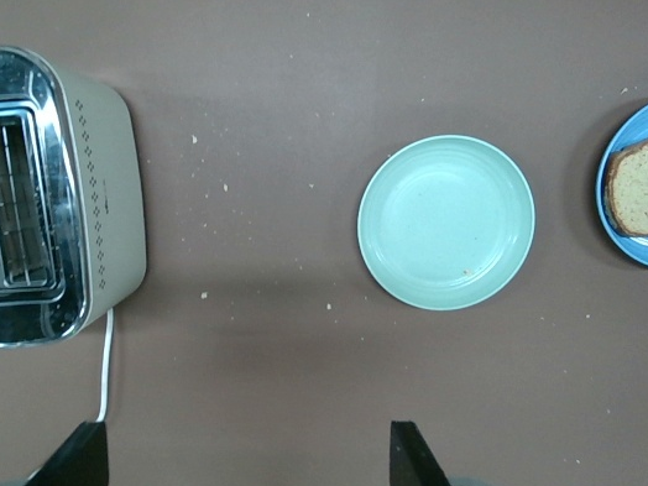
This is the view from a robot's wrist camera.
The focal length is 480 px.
Q: Gripper tips nearest to the blue plate at (445, 225) or the toaster at (47, 134)? Reply in plain English.
A: Of the blue plate at (445, 225) and the toaster at (47, 134), the one closer to the gripper's fingertips is the toaster.
